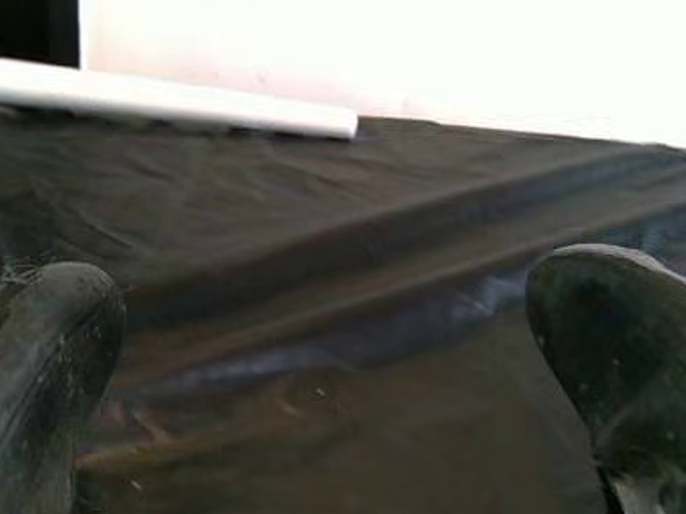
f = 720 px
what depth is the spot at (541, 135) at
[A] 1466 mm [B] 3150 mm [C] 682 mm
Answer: [C]
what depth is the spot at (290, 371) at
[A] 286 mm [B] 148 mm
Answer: [A]
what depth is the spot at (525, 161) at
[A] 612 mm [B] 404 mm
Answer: [A]
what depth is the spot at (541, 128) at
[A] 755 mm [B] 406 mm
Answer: [A]
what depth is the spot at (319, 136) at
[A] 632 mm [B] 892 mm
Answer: [A]
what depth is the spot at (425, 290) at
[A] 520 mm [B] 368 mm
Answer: [B]
